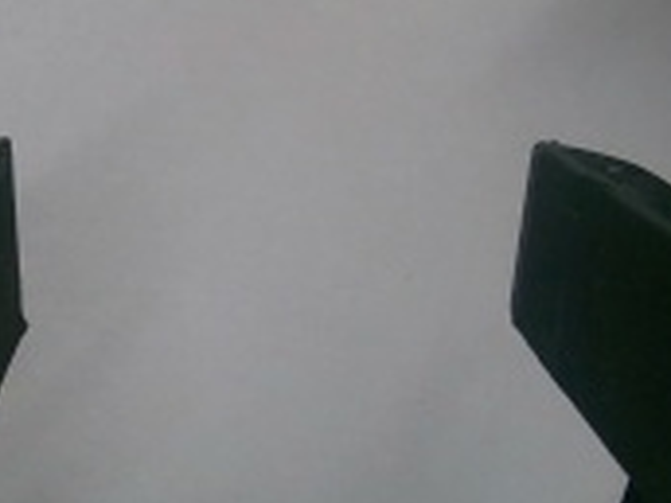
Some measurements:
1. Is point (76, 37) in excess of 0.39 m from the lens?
no
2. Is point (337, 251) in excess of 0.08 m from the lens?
yes
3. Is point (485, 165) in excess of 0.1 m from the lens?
yes
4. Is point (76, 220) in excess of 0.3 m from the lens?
no
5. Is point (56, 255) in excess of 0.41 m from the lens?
no
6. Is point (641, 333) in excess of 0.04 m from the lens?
yes
